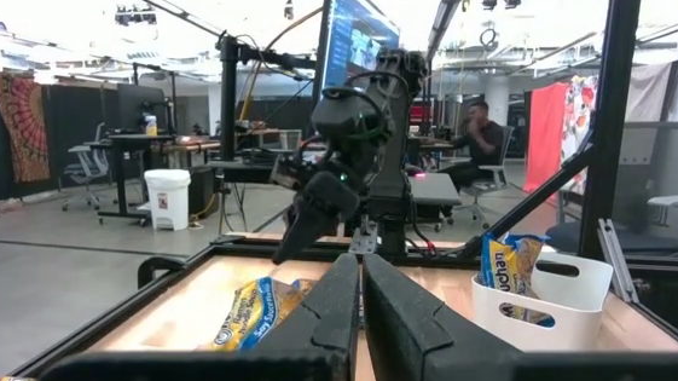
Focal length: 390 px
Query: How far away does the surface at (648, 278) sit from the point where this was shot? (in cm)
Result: Roughly 69.8 cm
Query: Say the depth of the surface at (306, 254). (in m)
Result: Roughly 0.785 m
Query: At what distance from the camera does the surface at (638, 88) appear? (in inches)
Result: Roughly 140.7 in
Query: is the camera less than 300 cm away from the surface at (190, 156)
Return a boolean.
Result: False
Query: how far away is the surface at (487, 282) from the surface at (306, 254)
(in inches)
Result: Roughly 15.5 in
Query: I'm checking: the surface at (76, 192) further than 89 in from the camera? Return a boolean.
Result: True
